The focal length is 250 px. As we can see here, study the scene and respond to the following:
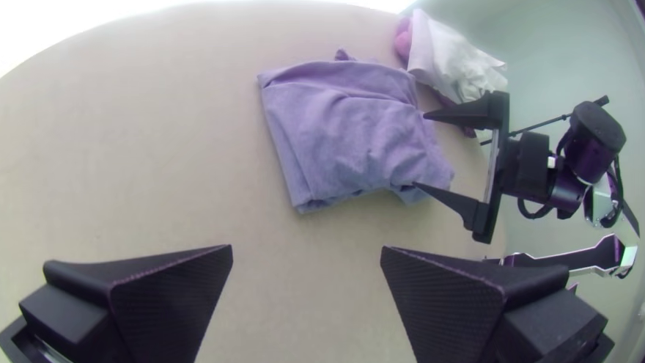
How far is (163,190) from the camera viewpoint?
0.199 meters

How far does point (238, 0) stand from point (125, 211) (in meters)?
0.319

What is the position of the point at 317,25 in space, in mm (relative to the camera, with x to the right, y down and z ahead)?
(-5, -254, 356)

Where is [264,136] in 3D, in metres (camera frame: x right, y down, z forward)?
(-0.063, -0.049, 0.267)

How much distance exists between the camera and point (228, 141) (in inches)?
9.59

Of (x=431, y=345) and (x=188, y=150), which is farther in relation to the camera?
(x=188, y=150)

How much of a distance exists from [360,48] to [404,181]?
0.257 meters

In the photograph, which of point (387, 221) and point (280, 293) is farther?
point (387, 221)

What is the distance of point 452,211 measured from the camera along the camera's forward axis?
0.453 meters

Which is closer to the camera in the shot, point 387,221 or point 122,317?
point 122,317

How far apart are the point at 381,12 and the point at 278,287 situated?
1.951 ft

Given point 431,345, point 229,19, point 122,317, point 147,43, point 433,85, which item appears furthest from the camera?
point 433,85

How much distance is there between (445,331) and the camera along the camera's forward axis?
6.0 centimetres

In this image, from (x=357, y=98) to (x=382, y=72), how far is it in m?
0.082

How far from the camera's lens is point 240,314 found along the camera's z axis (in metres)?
0.213

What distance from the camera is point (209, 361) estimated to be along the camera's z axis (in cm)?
18.2

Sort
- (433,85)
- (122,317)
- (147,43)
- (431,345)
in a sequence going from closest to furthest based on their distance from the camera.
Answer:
(122,317)
(431,345)
(147,43)
(433,85)

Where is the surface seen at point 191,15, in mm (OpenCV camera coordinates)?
(-164, -218, 242)

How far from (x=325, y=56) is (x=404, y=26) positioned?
0.272 meters

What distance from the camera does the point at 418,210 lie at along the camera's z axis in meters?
0.389

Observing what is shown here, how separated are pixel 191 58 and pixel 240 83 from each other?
2.67 inches

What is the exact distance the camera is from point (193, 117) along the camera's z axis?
22.7 cm

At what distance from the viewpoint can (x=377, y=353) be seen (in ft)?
0.957
